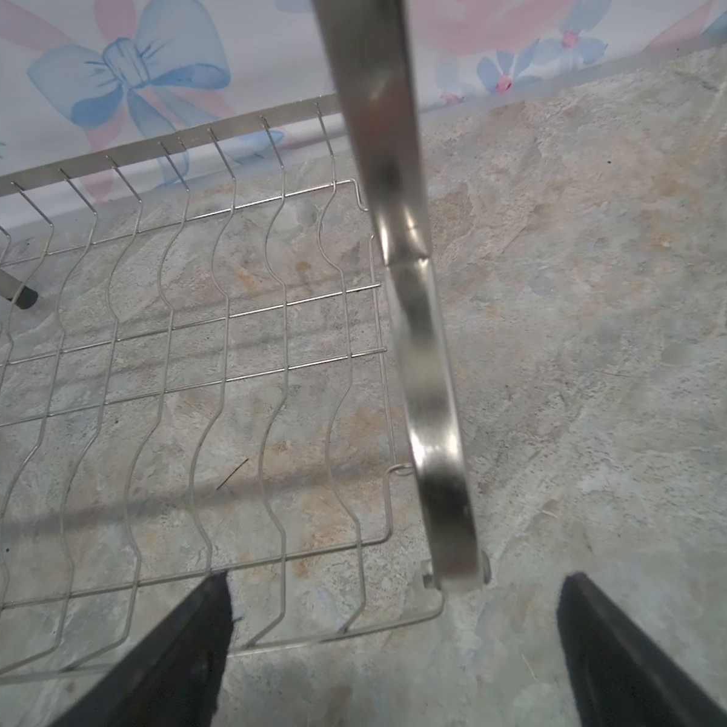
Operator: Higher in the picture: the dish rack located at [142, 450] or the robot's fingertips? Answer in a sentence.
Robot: In the picture, the dish rack located at [142, 450] appears higher than the robot's fingertips.
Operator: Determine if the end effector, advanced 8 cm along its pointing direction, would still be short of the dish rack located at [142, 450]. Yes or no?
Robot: yes
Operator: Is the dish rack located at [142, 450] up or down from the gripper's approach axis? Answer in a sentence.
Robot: To aim directly at the dish rack located at [142, 450], the end effector must shift, in its own frame, down.
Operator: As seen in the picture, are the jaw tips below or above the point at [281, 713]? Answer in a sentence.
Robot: The jaw tips appear above the point at [281, 713] in the picture.
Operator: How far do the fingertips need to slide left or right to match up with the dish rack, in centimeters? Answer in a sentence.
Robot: In the left-right direction, the dish rack is displaced from the claw by 15.8 cm left.
